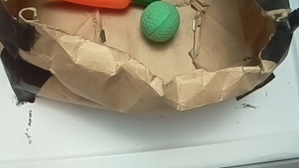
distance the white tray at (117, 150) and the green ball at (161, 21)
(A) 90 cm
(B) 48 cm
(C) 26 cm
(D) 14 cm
D
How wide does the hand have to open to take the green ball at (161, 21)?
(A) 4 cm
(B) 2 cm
A
